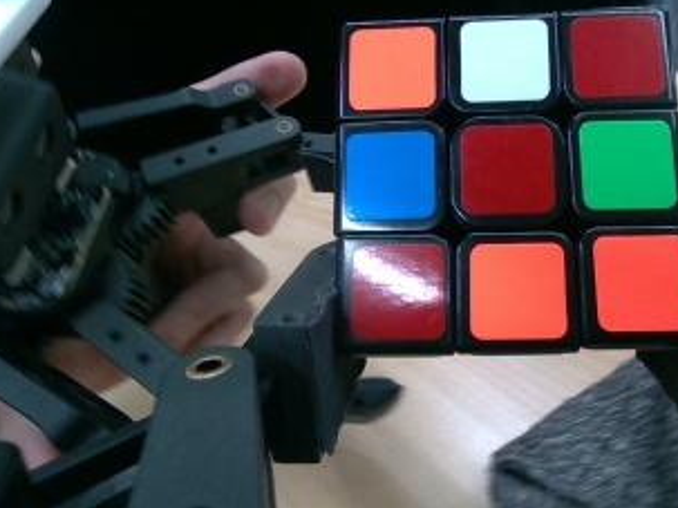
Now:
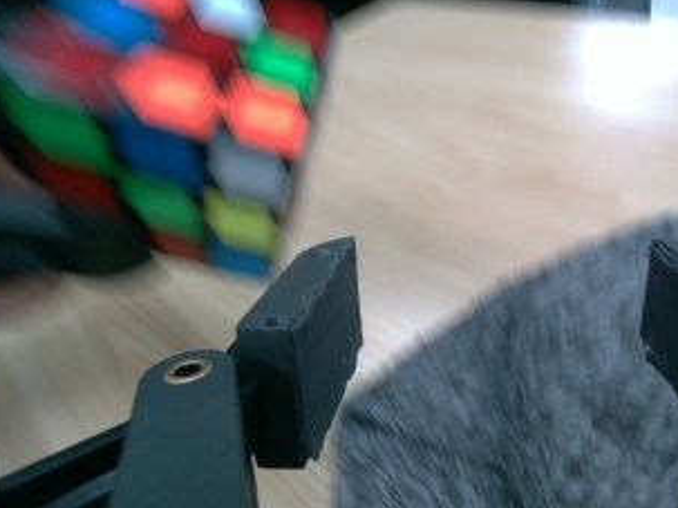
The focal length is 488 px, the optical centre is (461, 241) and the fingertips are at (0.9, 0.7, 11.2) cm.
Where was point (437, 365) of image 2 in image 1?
[588, 428]
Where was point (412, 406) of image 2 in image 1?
[565, 466]
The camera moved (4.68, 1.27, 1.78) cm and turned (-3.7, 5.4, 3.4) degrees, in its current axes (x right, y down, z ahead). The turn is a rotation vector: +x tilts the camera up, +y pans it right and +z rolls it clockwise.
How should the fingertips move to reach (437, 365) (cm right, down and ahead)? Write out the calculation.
Same point in image 1: (588, 428)
Lens distortion: small
With the camera's turn undone = (588, 428) rotated by (3.7, -5.4, -3.4) degrees = (547, 383)
Parallax in x = 547 - 437 = 110 px
Pixels from centre = 547 - 461 = 86 px
Depth = (focal length * move right - pixels from centre * move ahead) / parallax = (488 * 4.68 - 86 * 1.78) / 110 = (2283.84 - 153.08) / 110 = 2130.76 / 110 = 19.4 cm
Right of the camera = (x - centre x) * depth / focal length = (437 - 461) * 19.4 / 488 = -1.0 cm
Down from the camera = (y - centre y) * depth / focal length = (365 - 241) * 19.4 / 488 = 4.9 cm
Offset = (right, down, depth) - fingertips = (-1.0, 4.9, 19.4) - (0.9, 0.7, 11.2) = (-1.9, 4.2, 8.2) cm
Would closing now pinch that exact spot? no
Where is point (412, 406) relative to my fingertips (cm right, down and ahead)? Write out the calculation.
Same point in image 1: (565, 466)
Lens distortion: small
With the camera's turn undone = (565, 466) rotated by (3.7, -5.4, -3.4) degrees = (527, 421)
Parallax in x = 527 - 412 = 115 px
Pixels from centre = 527 - 461 = 66 px
Depth = (focal length * move right - pixels from centre * move ahead) / parallax = (488 * 4.68 - 66 * 1.78) / 115 = (2283.84 - 117.48) / 115 = 2166.36 / 115 = 18.8 cm
Right of the camera = (x - centre x) * depth / focal length = (412 - 461) * 18.8 / 488 = -1.9 cm
Down from the camera = (y - centre y) * depth / focal length = (406 - 241) * 18.8 / 488 = 6.4 cm
Offset = (right, down, depth) - fingertips = (-1.9, 6.4, 18.8) - (0.9, 0.7, 11.2) = (-2.8, 5.7, 7.6) cm
Would closing now pinch that exact spot? no
